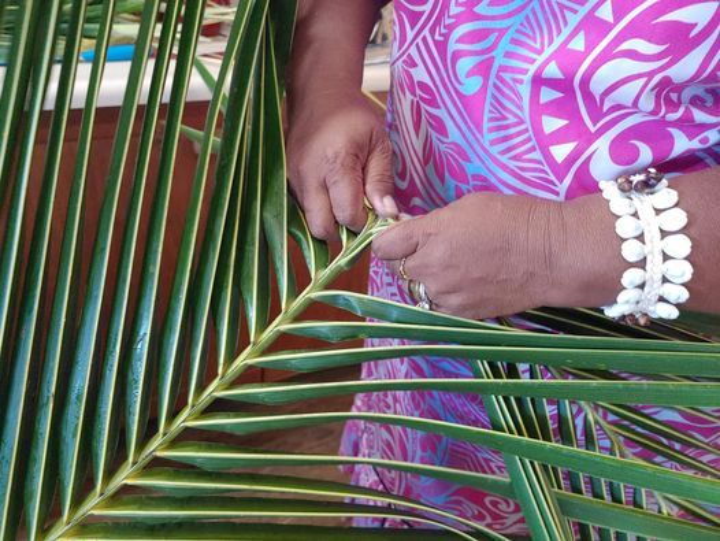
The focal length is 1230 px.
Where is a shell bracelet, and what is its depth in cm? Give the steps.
Pixel: (650, 225)
Endpoints: (644, 171), (654, 317)
Size in the image = √((654 − 644)² + (317 − 171)²) = 146 px
Real size ≈ 7.6 cm
Depth = focal length × real size ÷ size in the image = 1230 × 7.6 ÷ 146 = 64.0 cm
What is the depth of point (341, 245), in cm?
72.4
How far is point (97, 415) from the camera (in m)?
0.632
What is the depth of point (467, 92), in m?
0.754
